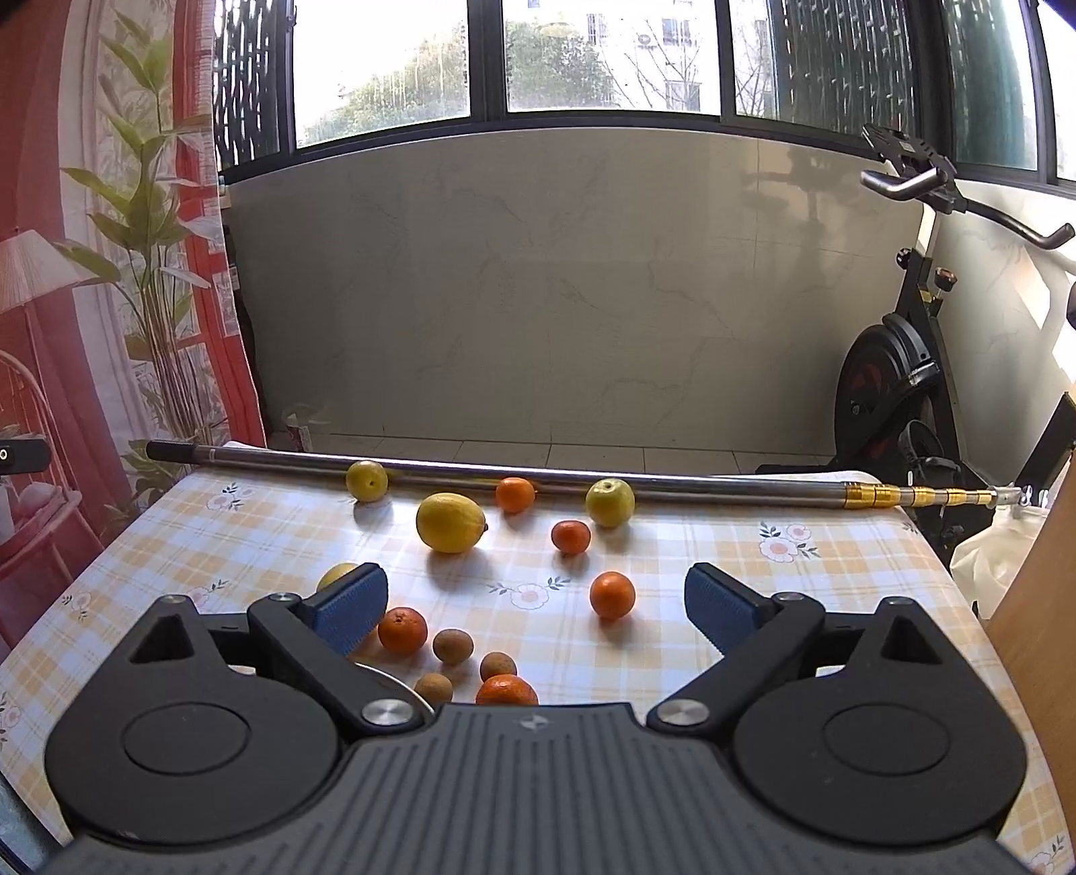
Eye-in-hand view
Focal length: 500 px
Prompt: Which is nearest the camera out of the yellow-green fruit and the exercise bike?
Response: That's the yellow-green fruit.

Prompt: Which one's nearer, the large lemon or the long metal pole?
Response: The large lemon is closest.

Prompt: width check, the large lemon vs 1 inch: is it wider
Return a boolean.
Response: true

